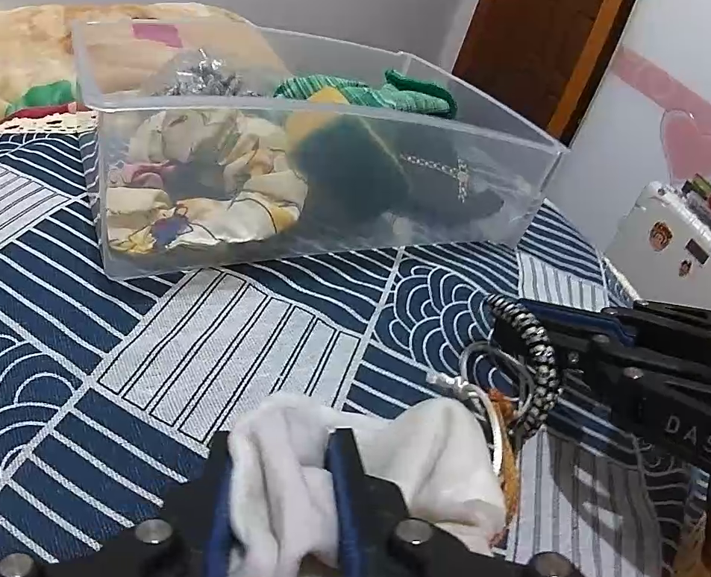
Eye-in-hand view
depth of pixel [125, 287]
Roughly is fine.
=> 16 centimeters
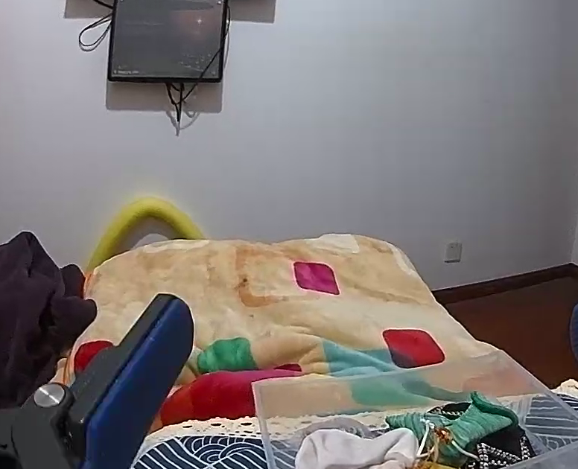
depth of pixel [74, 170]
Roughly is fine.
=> 150 centimeters
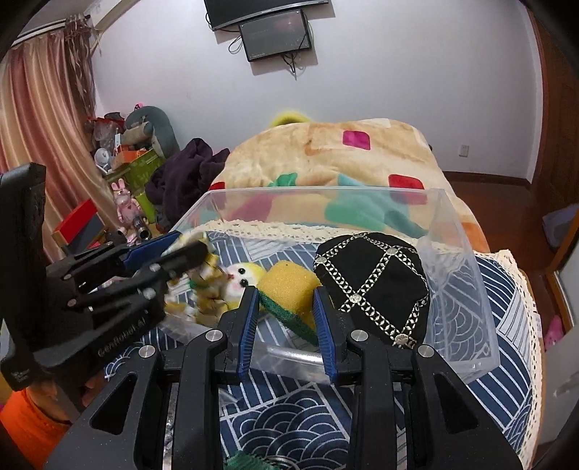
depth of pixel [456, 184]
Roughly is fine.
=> 127 centimeters
